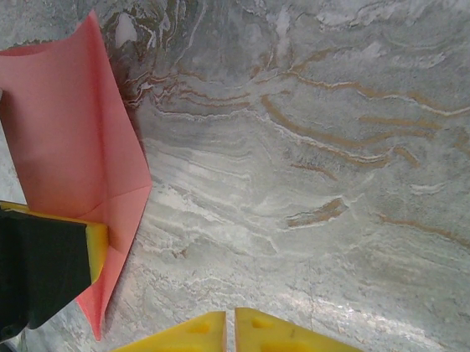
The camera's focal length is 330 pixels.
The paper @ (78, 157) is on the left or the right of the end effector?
left
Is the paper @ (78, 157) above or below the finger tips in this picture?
above
